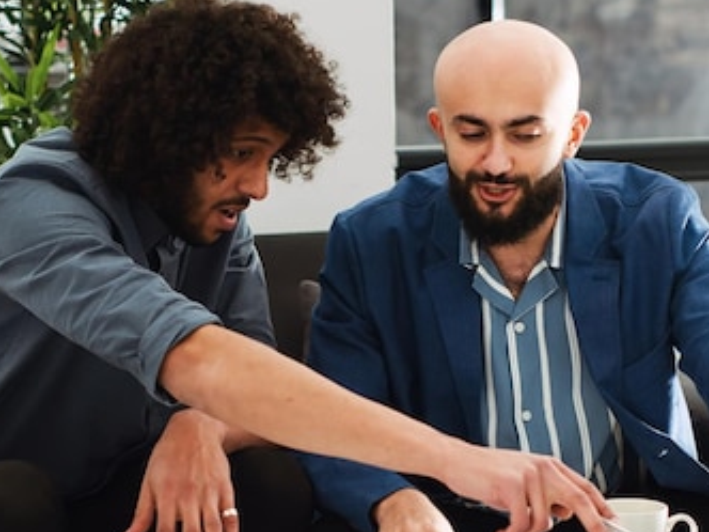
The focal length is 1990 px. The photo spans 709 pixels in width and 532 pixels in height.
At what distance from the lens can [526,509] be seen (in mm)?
1972

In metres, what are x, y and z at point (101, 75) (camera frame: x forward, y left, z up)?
(2.47, 0.32, 0.24)

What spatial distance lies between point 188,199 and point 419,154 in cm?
153

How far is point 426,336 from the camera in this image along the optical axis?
2.69 metres

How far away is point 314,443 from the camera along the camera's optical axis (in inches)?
81.0

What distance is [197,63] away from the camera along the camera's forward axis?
7.78ft

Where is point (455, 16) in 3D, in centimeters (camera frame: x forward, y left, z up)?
(513, -26, 64)

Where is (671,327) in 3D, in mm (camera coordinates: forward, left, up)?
(2690, -426, -83)

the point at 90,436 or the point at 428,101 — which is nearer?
the point at 90,436

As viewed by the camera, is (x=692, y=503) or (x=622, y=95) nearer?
(x=692, y=503)

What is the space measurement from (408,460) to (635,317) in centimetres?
74

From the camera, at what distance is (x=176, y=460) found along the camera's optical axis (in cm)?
235

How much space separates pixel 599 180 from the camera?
2.76 meters

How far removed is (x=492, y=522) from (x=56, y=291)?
0.69 m

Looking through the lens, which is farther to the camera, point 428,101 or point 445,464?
point 428,101

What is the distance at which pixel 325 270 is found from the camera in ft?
9.03

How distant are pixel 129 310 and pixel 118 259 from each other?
96mm

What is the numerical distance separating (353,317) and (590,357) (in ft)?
1.06

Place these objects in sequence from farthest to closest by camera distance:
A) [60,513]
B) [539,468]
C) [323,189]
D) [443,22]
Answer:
1. [443,22]
2. [323,189]
3. [60,513]
4. [539,468]

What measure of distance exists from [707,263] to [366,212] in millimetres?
470

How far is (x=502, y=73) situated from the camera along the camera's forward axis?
8.63ft

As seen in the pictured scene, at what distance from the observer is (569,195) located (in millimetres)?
2723

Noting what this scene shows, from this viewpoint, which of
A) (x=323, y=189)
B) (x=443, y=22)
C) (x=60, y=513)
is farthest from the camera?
(x=443, y=22)
